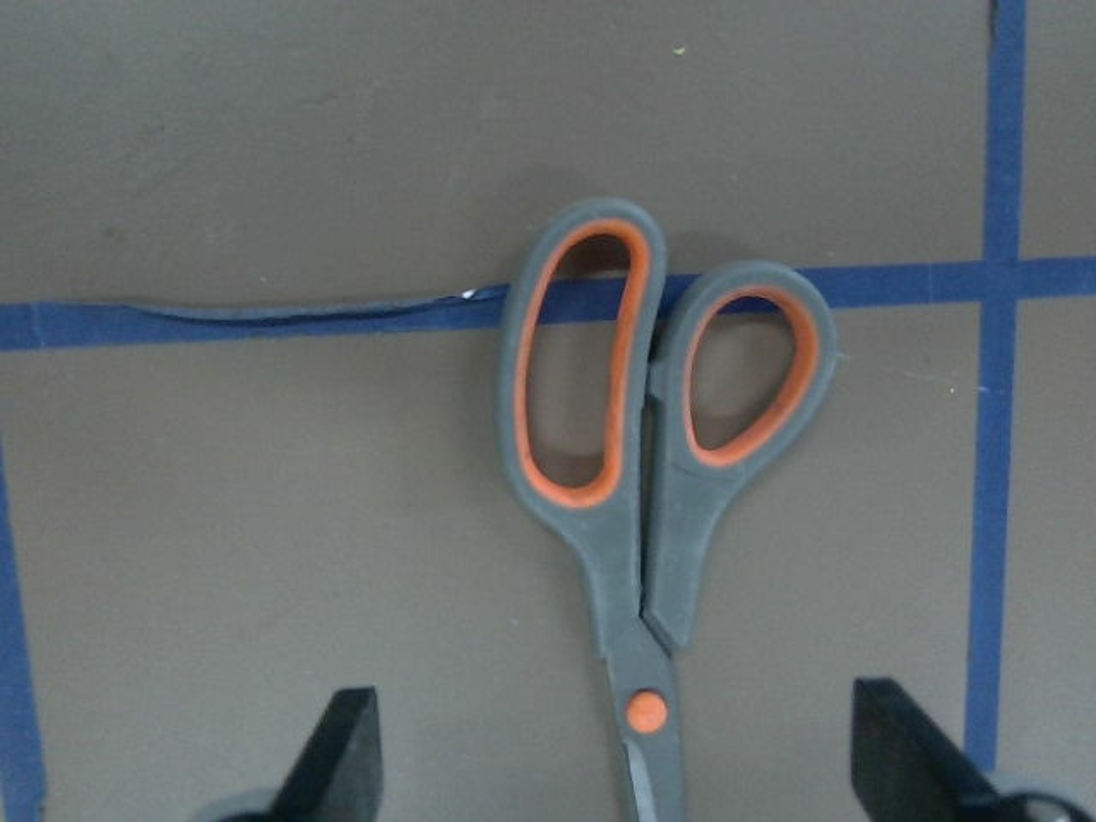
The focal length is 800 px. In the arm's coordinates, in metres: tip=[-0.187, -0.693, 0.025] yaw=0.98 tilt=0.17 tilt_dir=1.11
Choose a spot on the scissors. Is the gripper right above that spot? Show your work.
Scissors: at (641, 552)
Spot straight below the gripper: (577, 638)
Error right in the picture ≈ 0.016 m
Error up in the picture ≈ 0.021 m
Picture right, in the arm's axes = (cos(yaw), sin(yaw)) = (cos(0.98), sin(0.98)) = (0.557, 0.830)
Picture up, in the arm's axes = (-sin(yaw), cos(yaw)) = (-0.830, 0.557)
Move = error right × picture right + error up × picture up = 0.016 × (0.557, 0.830) + 0.021 × (-0.830, 0.557) = (-0.009, 0.025) m
Goal = tip + move = (-0.187, -0.693) + (-0.009, 0.025) = (-0.196, -0.668) m
Distance to move = √((-0.009)² + 0.025²) = 0.027 m
Lined up (within 0.02 m)? 0.027 ≥ 0.02, so no
